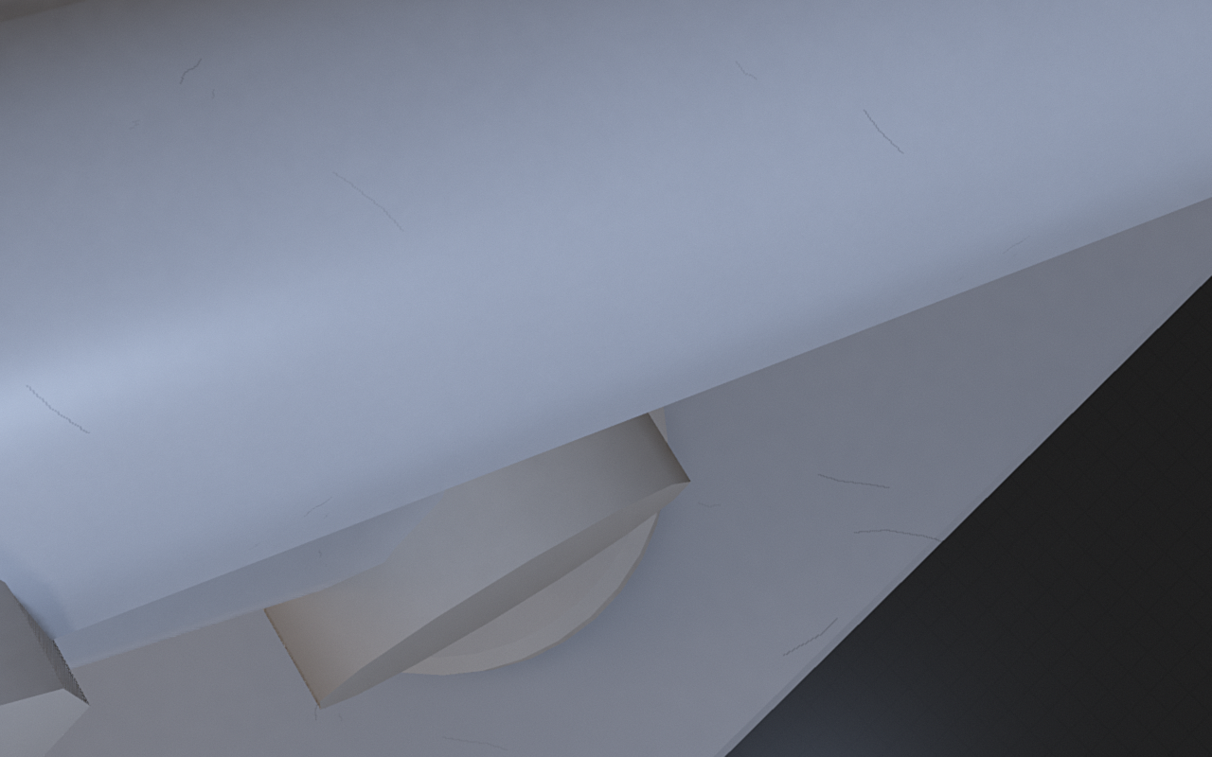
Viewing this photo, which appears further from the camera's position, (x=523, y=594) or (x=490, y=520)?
(x=523, y=594)

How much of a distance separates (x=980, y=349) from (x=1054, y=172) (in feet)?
0.837

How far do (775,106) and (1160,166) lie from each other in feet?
0.179

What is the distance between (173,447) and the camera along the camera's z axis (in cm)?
15.7

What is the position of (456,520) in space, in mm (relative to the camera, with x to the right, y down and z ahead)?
(-25, 24, 295)

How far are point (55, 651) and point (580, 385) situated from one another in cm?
5.6

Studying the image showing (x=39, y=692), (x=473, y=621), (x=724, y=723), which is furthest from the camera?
(x=724, y=723)

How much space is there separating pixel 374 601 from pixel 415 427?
13.4cm

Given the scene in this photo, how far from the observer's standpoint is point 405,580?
295 millimetres

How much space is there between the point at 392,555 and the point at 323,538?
36 millimetres

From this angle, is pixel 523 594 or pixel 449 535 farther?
pixel 523 594

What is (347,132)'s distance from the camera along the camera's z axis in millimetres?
160

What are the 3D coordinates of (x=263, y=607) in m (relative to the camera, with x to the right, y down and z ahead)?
(-0.054, 0.036, 0.280)

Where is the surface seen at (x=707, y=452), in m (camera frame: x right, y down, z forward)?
(0.025, 0.019, 0.444)

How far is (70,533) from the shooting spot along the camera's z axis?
157 millimetres

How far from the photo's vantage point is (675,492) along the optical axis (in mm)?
337

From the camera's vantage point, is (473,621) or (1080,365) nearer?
(473,621)

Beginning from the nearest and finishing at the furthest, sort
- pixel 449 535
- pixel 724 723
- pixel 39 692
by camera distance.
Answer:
pixel 39 692 < pixel 449 535 < pixel 724 723

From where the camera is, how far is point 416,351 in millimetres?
165

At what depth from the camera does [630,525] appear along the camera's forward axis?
0.348 metres

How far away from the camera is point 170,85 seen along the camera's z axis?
157mm

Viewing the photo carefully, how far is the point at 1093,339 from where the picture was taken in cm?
44.5
